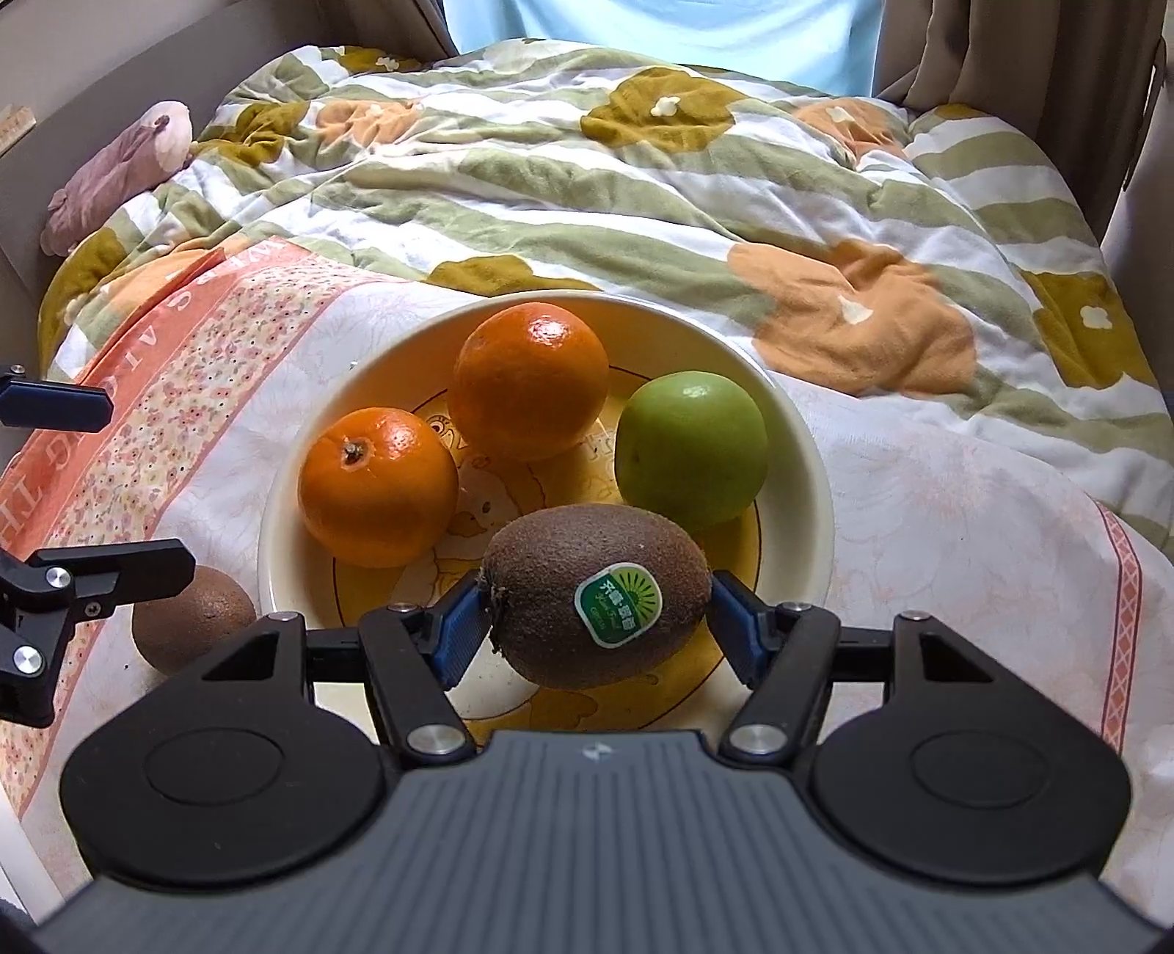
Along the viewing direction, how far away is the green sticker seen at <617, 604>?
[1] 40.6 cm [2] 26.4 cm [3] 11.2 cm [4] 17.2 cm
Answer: 3
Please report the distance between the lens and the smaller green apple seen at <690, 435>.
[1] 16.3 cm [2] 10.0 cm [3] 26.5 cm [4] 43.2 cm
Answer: 1
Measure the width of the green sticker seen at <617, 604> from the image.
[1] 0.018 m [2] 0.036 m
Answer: 1
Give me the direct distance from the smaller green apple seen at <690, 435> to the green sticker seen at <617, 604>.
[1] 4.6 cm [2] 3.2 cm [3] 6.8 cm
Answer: 3
